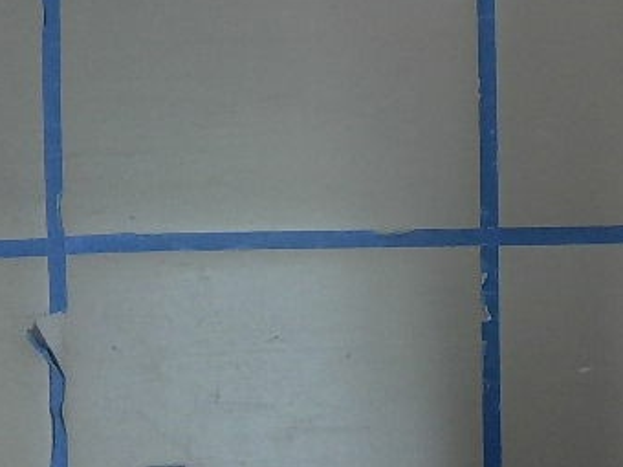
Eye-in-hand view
Query: Let me know the depth of the spot at pixel x=90, y=414. (Unit: mm) Digits only.
Result: 495
Query: How far apart are the spot at pixel x=493, y=367 and the spot at pixel x=90, y=414 in real space, point to point (mm)? Digits only.
Result: 227
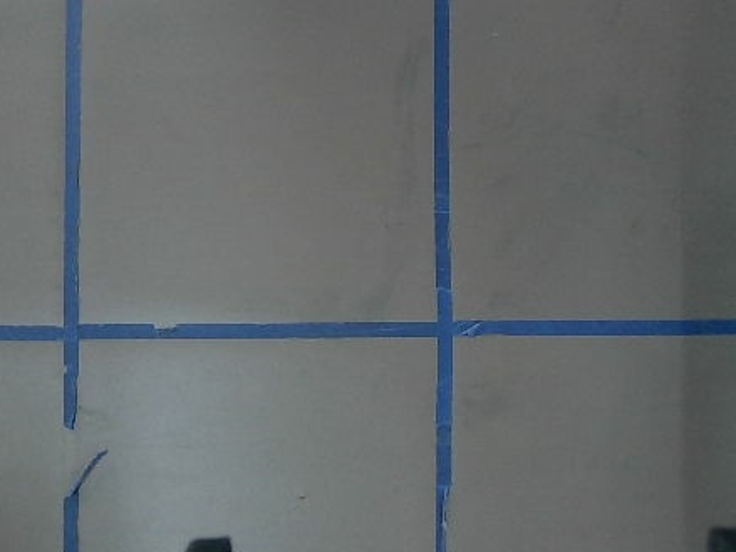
Query: Let me know the depth of the spot at pixel x=567, y=46. (Unit: mm) Digits only.
Result: 502
Query: How far apart are the spot at pixel x=694, y=463 and the spot at pixel x=59, y=235 in real space, point to point (mm)? Digits only.
Result: 447
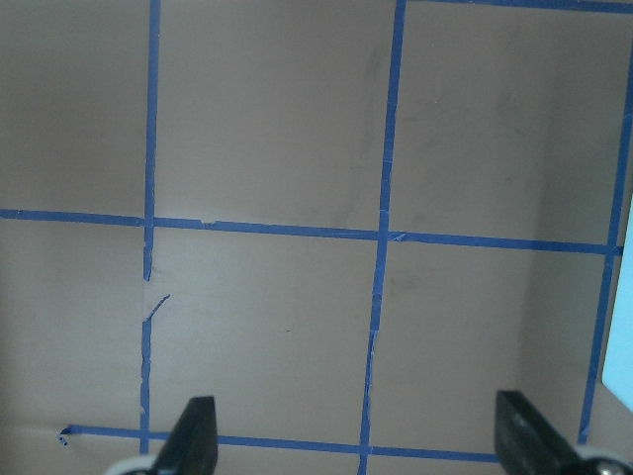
Query: Let me know the depth of the spot at pixel x=582, y=120. (Unit: mm) Digits only.
Result: 463
Query: How far apart are the spot at pixel x=42, y=81 and the spot at pixel x=582, y=120 in real space, point to point (mm)? Digits only.
Result: 554
